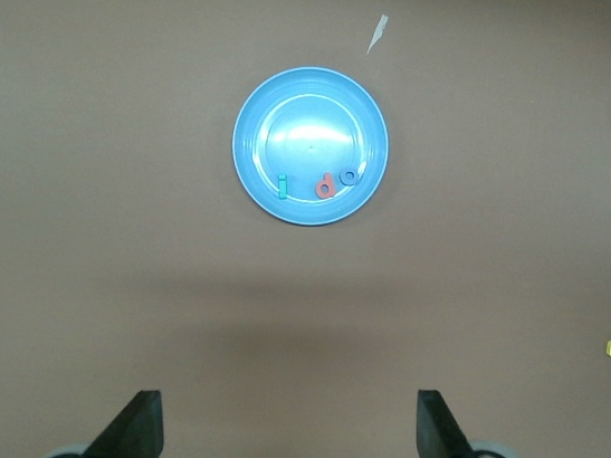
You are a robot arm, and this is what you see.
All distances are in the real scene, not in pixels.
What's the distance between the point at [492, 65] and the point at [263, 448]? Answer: 61.6 cm
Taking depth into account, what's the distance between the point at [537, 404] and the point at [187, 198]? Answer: 58.1 cm
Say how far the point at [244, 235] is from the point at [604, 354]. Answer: 55.0 cm
